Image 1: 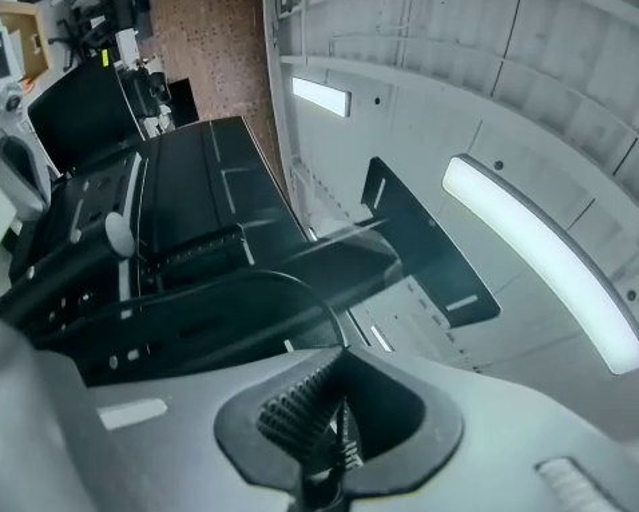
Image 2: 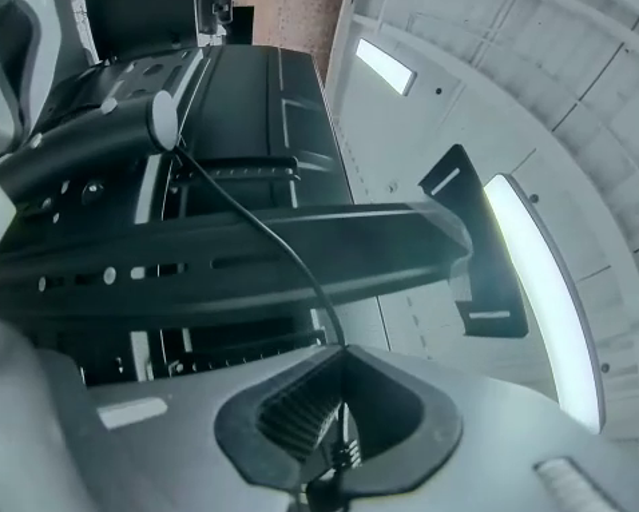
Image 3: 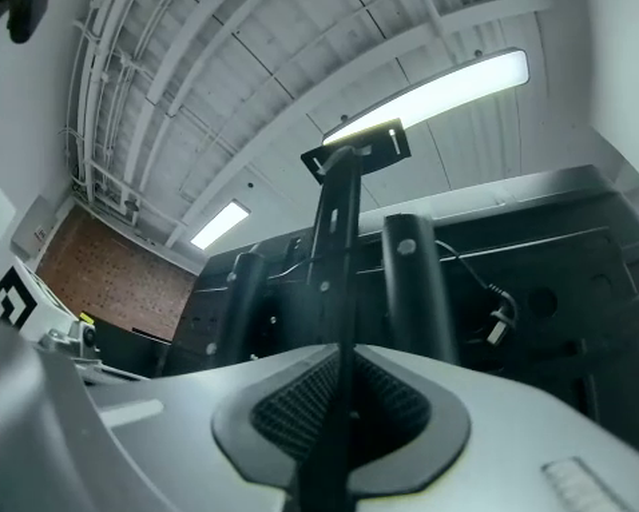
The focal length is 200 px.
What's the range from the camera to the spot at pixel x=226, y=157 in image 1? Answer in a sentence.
Relative to the camera, the spot at pixel x=226, y=157 in image 1 sits at a depth of 41.0 cm.

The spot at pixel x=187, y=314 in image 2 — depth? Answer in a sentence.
Measured from the camera, the spot at pixel x=187, y=314 in image 2 is 10.8 cm away.

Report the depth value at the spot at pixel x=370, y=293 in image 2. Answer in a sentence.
Relative to the camera, the spot at pixel x=370, y=293 in image 2 sits at a depth of 13.1 cm.

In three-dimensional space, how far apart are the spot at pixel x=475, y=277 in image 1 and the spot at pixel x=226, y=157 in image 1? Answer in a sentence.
distance from the spot at pixel x=475, y=277 in image 1 to the spot at pixel x=226, y=157 in image 1 is roughly 50.5 cm

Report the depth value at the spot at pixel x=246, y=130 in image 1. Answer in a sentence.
Seen from the camera, the spot at pixel x=246, y=130 in image 1 lies at a depth of 49.6 cm.

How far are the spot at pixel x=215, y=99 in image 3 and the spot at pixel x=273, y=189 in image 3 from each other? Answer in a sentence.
The distance of the spot at pixel x=215, y=99 in image 3 from the spot at pixel x=273, y=189 in image 3 is about 95.3 cm.

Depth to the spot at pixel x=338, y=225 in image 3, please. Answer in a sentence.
The distance between the lens and the spot at pixel x=338, y=225 in image 3 is 24.7 cm.

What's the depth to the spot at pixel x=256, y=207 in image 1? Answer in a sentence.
The spot at pixel x=256, y=207 in image 1 appears at a camera distance of 35.3 cm.

